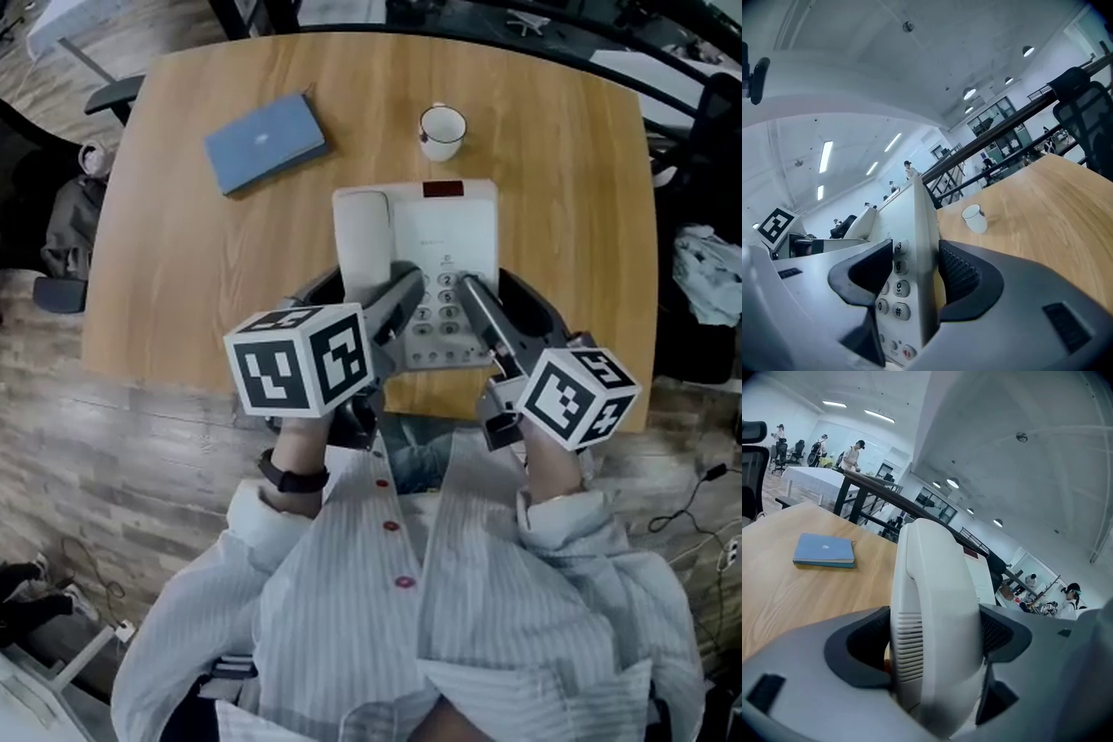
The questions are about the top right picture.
Figure out whether the mug at pixel <974, 217> or the surface at <936, 252> is nearer the camera.
A) the mug at pixel <974, 217> B) the surface at <936, 252>
B
Let me know the depth of the surface at <1019, 186>.
A) 4.6 inches B) 2.4 inches C) 8.8 inches D) 16.7 inches
D
In this picture, how far from the camera is the surface at <860, 92>?
A) 37.6 inches B) 21.9 inches C) 12.7 inches D) 64.7 inches
A
How far is the surface at <917, 217> from me, looking through this camera?
A) 9.3 inches B) 2.1 inches C) 4.4 inches D) 1.0 inches
C
Could you work out the distance between the mug at pixel <974, 217> and the surface at <918, 147>?
A) 291.1 inches B) 195.6 inches C) 131.5 inches D) 88.3 inches
B
